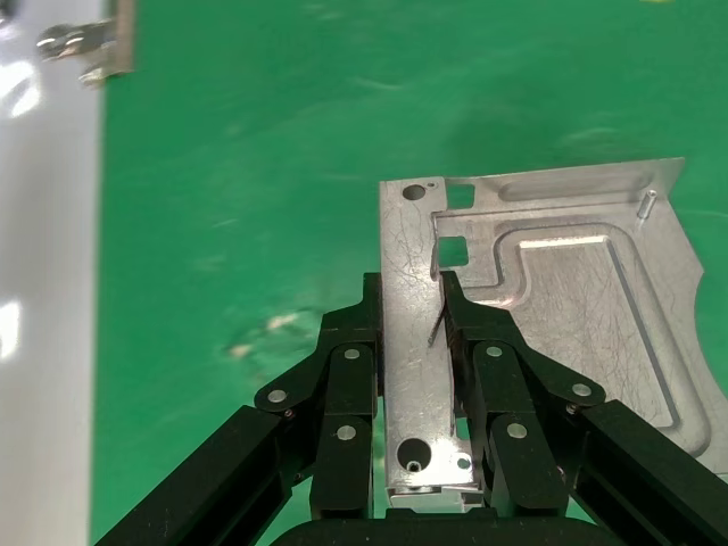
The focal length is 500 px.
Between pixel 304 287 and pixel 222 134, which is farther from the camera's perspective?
pixel 222 134

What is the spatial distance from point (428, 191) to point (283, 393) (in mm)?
97

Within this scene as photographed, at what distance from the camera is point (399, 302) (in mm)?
156

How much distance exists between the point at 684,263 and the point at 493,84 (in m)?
0.14

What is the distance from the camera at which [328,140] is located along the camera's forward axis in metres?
0.28

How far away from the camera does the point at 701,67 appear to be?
232 millimetres

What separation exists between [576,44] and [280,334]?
0.707ft

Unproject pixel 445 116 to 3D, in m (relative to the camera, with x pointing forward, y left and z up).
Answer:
(0.266, -0.044, 0.084)

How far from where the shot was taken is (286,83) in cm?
30.5

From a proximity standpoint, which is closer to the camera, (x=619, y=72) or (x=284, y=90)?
(x=619, y=72)

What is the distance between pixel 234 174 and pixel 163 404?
0.445ft

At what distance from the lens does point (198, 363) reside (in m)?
0.26

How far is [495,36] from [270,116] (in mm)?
137

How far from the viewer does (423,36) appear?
0.28 meters

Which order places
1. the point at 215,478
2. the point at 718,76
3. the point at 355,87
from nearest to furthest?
the point at 215,478 → the point at 718,76 → the point at 355,87

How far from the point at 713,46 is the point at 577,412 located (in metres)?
0.23

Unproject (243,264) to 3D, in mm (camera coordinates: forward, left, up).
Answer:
(275, 66, 5)

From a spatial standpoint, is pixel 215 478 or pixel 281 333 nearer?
pixel 215 478

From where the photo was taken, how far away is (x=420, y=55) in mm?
282

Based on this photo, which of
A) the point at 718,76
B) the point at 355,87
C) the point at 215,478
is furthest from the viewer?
the point at 355,87

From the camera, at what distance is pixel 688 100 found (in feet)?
0.75

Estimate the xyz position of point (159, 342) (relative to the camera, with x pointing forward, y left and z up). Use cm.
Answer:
(27.6, 11.3, -3.9)

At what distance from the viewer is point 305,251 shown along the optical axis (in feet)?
0.87
